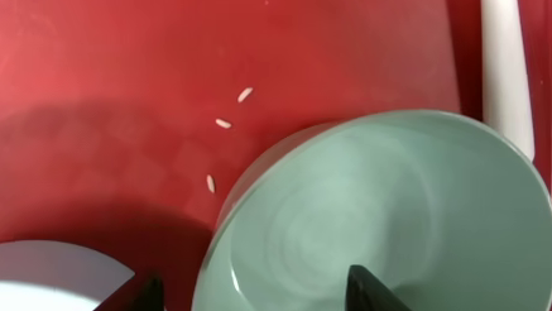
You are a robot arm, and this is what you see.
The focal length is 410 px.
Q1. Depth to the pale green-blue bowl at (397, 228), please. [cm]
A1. About 17.0 cm

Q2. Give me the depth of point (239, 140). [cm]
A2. About 14.8 cm

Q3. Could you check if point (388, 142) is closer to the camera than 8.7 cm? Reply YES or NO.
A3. NO

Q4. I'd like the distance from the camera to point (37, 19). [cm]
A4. About 12.3 cm

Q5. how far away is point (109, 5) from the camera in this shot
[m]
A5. About 0.127 m

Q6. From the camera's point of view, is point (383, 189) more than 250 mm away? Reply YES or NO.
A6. NO

